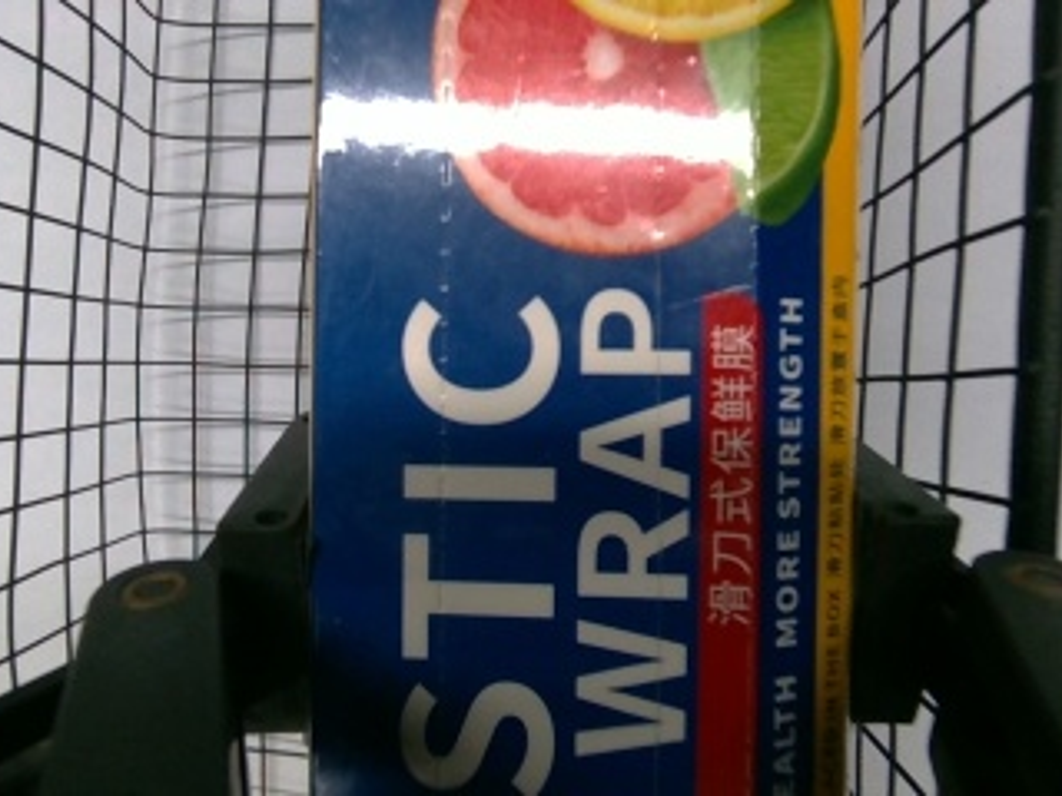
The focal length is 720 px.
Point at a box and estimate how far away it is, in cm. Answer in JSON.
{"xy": [585, 290], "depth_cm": 6.0}
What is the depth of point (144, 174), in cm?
17.4
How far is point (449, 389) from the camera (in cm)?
6.0
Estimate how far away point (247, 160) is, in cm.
16.8
